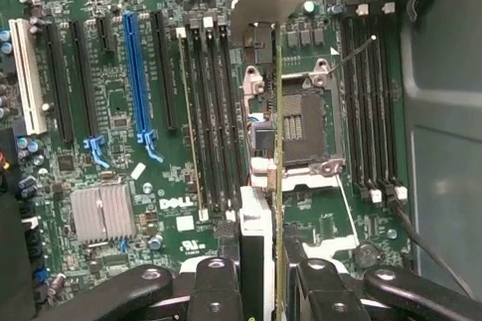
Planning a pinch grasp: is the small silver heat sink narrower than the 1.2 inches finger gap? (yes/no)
No.
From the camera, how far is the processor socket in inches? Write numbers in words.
Twelve inches.
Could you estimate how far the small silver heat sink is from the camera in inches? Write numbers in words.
Twelve inches.
